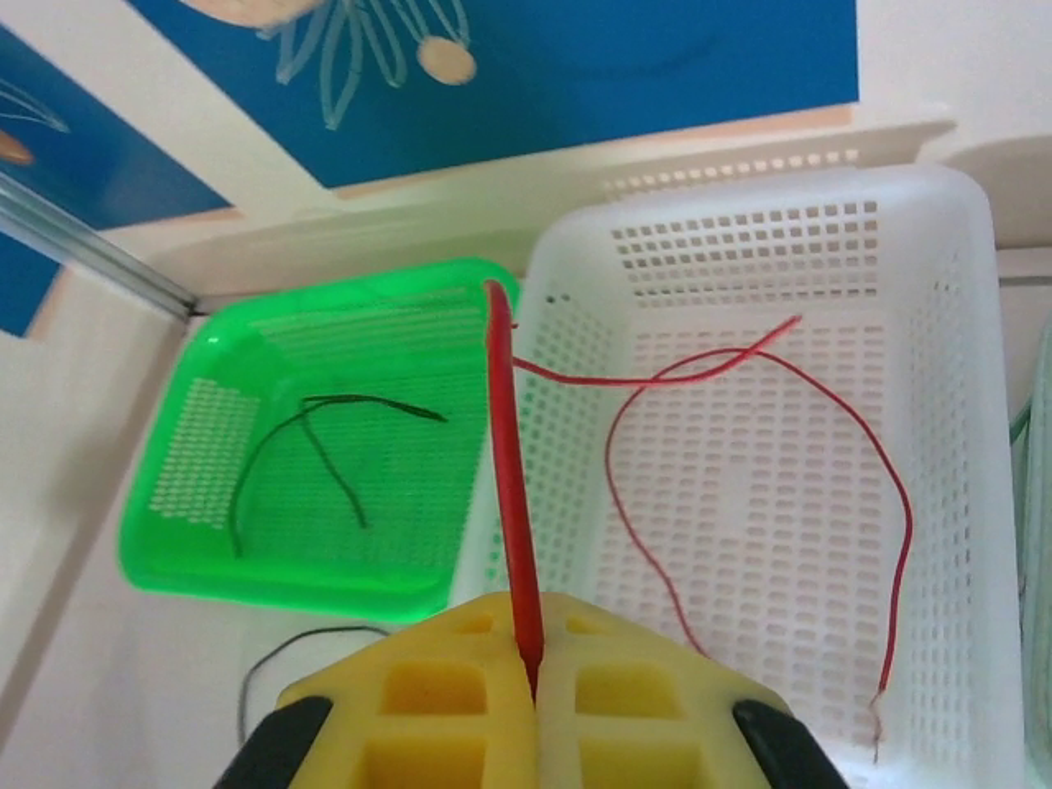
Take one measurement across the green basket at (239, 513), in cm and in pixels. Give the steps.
Physical size ≈ 26.2 cm
Edge pixels: (275, 605), (348, 281)
Size in the image = √((348 − 275)² + (605 − 281)²) = 332 px
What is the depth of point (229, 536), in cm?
61.6
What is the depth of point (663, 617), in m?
0.411
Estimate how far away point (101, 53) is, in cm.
46.4
